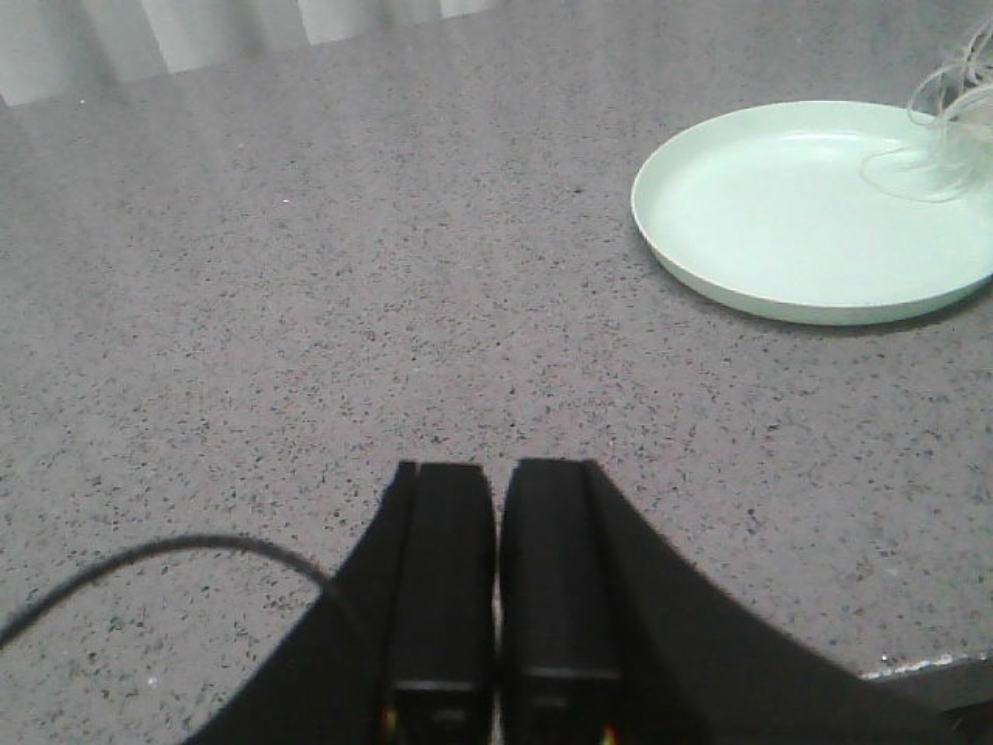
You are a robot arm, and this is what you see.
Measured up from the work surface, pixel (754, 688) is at 182mm.
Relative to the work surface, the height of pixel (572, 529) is 165mm.
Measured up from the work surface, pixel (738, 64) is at 0mm.
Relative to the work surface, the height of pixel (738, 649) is 179mm.
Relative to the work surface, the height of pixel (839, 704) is 182mm.
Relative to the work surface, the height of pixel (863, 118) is 18mm.
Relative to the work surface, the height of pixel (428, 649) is 176mm.
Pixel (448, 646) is 176mm above the work surface.
